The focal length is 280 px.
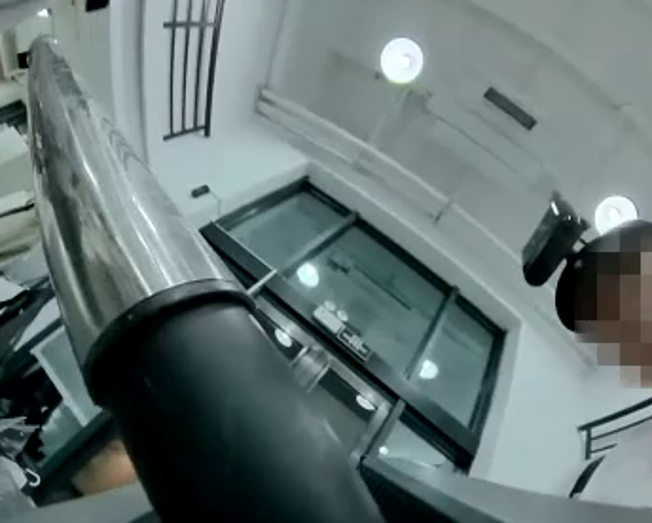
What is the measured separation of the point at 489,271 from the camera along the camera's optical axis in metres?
3.709

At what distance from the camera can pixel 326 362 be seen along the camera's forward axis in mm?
2418

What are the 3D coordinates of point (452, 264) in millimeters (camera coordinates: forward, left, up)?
(3657, -1660, -1)

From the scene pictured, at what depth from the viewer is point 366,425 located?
215.0cm

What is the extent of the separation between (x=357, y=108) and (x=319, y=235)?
90.32 inches

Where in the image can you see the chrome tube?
(86,201)

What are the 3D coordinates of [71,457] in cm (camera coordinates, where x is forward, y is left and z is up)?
(123.8, 177.0, -126.0)

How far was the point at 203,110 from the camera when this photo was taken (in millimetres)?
3496

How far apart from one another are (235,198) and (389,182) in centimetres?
203.6

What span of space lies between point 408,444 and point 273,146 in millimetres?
4080

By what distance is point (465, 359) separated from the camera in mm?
3179

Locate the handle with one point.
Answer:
[260,486]

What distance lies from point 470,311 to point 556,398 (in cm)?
157.4

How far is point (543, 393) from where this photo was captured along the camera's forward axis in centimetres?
264.8

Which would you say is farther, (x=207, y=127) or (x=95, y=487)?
(x=207, y=127)

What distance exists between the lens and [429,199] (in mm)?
3710

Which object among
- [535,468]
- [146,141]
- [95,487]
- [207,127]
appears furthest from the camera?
[207,127]

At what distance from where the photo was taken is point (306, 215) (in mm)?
3965

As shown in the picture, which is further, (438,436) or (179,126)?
(179,126)
